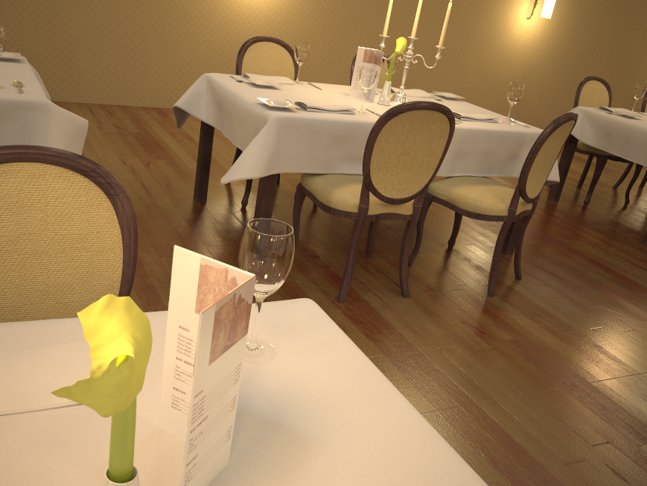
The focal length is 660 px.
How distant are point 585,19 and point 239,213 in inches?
239

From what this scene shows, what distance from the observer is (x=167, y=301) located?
277 cm

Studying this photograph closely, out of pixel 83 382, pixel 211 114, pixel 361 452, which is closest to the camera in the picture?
pixel 83 382

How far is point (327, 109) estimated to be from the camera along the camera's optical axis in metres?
3.22

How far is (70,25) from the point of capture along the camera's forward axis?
5.51 meters

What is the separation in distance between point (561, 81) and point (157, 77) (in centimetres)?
503

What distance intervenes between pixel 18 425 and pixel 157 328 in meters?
0.32

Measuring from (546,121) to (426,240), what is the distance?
5169mm

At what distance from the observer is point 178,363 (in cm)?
84

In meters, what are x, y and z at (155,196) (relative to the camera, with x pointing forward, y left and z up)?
(3.93, 1.00, 0.28)

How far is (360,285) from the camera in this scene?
10.7ft

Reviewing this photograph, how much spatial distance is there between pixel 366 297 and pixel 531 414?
962 mm

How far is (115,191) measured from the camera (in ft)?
4.51

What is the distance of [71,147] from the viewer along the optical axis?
2616mm

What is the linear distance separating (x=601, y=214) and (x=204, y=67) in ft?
12.1

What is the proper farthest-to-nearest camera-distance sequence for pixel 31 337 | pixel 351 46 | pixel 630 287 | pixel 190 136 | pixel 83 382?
pixel 351 46
pixel 190 136
pixel 630 287
pixel 31 337
pixel 83 382

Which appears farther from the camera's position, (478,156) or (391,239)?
(391,239)

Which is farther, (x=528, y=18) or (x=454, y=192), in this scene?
(x=528, y=18)

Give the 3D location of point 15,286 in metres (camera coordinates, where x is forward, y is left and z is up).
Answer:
(1.31, 0.62, -0.09)

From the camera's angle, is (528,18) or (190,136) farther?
(528,18)

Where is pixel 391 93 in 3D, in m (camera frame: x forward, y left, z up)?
(4.16, -0.43, 0.93)

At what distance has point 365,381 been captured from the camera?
1.09 meters

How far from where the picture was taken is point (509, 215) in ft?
10.8
